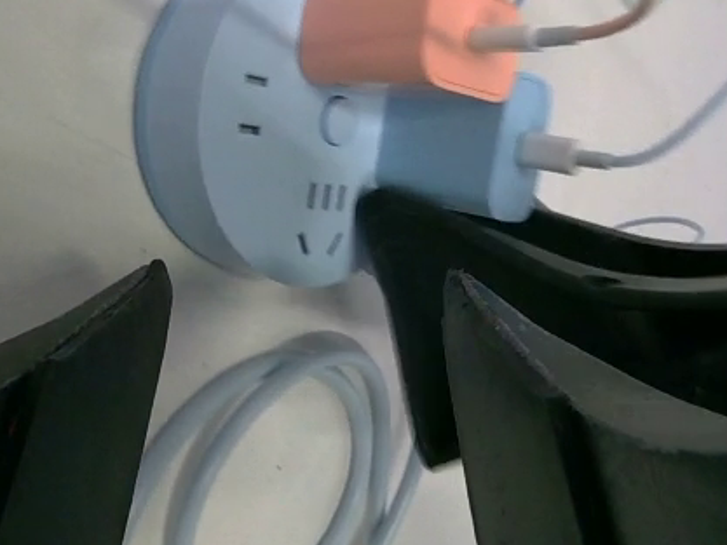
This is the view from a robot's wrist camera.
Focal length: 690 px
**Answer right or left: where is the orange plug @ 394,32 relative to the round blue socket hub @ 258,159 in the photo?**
right

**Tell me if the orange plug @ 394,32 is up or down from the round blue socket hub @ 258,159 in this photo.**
up

